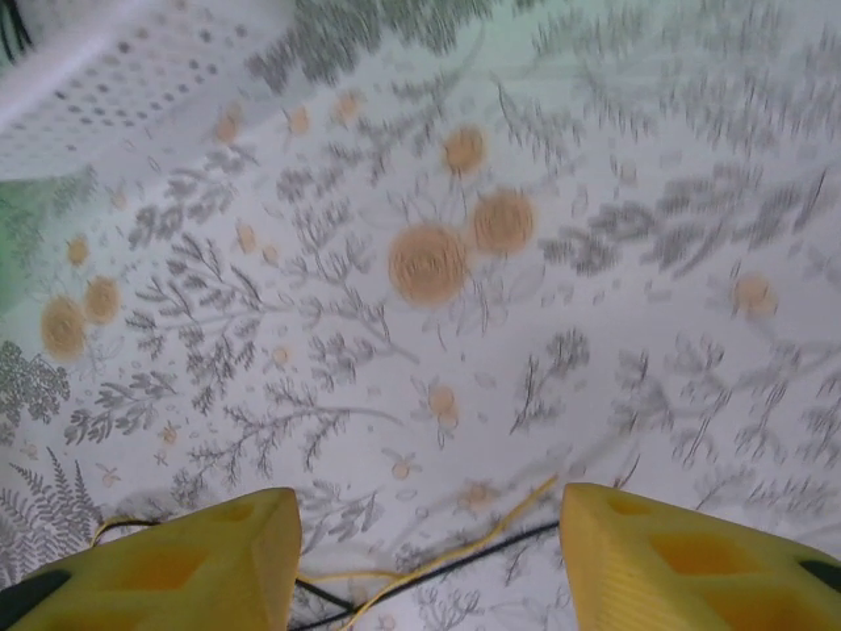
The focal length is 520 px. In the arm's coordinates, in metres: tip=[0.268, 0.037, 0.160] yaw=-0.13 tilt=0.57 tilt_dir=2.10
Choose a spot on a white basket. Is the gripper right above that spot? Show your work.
White basket: pixel (112, 65)
Where the gripper would land: (545, 393)
Offset right in the image ~ -0.146 m
Offset up in the image ~ 0.132 m
Image right, in the arm's axes = (cos(yaw), sin(yaw)) = (cos(-0.13), sin(-0.13)) = (0.992, -0.130)
Image up, in the arm's axes = (-sin(yaw), cos(yaw)) = (0.130, 0.992)
Move = offset right * image right + offset up * image up = -0.146 * (0.992, -0.130) + 0.132 * (0.130, 0.992) = (-0.128, 0.150) m
Target = tip + move = (0.268, 0.037) + (-0.128, 0.150) = (0.140, 0.187) m
Distance to move = sqrt((-0.128)**2 + 0.150**2) = 0.197 m
Lined up (within 0.02 m)? 0.197 >= 0.02, so no
